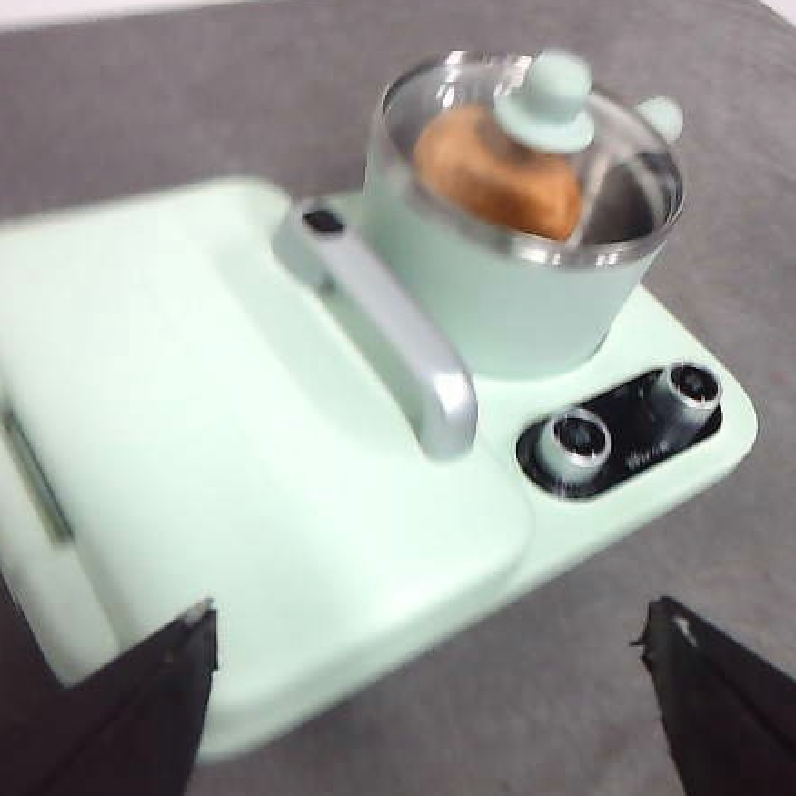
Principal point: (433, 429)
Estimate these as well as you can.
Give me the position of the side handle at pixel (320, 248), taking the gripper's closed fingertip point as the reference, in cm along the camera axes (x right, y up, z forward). -5.1, 11.0, 24.1
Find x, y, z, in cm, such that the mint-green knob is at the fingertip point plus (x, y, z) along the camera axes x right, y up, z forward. 4.9, 17.4, 25.6
